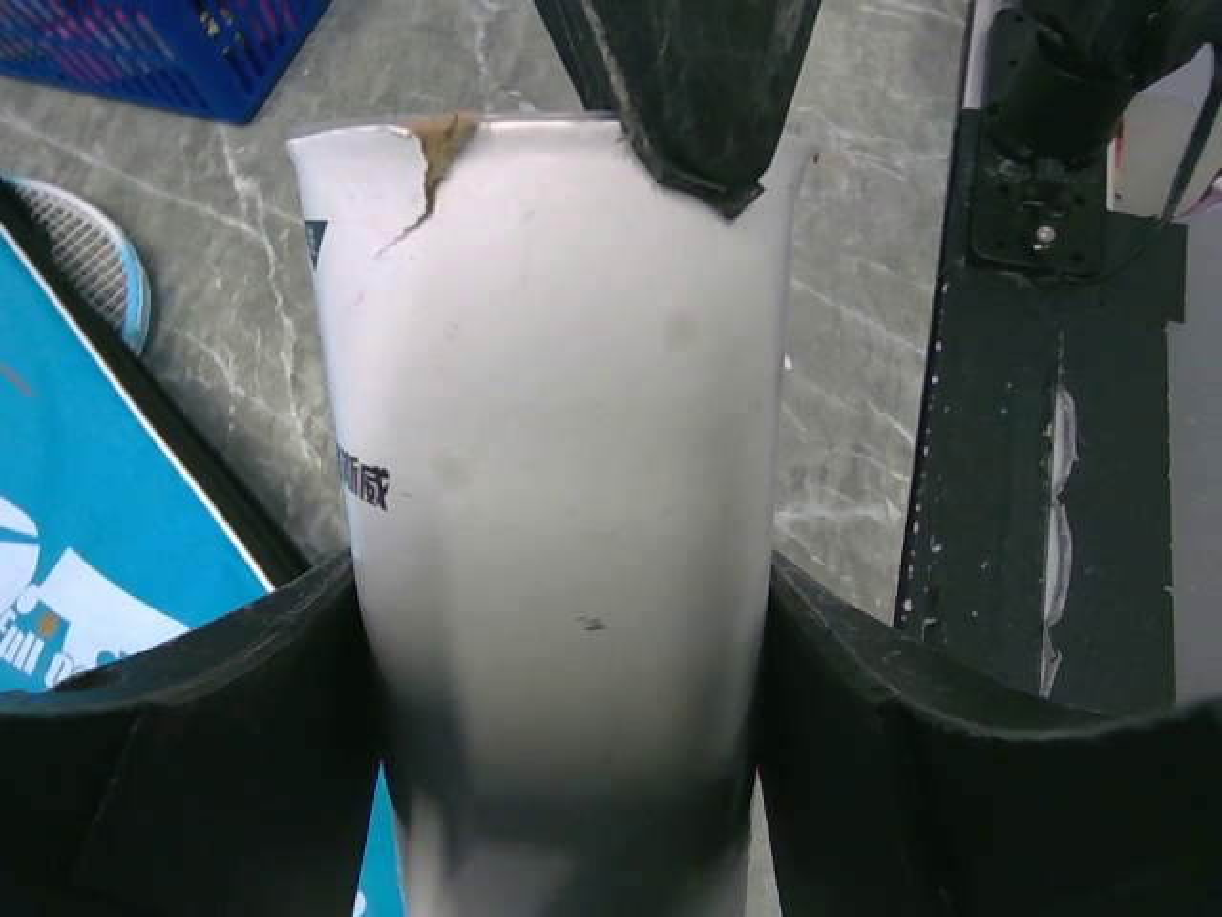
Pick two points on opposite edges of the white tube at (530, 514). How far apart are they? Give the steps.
Physical span ≈ 5.6 cm
Edge pixels: (348, 514), (772, 514)
Apparent span = 772 - 348 = 424 px
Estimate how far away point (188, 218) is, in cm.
47.2
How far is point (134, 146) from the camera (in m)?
0.500
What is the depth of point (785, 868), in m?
0.109
